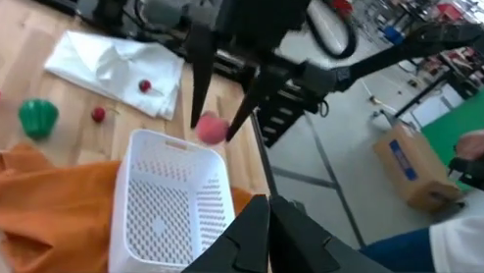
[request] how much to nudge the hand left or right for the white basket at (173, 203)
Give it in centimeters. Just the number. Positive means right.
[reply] -12.2
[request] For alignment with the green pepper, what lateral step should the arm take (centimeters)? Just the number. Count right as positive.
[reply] -29.2
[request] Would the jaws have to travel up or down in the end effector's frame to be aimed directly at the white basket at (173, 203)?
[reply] down
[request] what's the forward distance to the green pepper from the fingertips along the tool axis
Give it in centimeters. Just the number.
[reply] 32.7
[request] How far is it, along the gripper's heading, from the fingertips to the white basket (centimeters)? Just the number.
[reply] 34.8
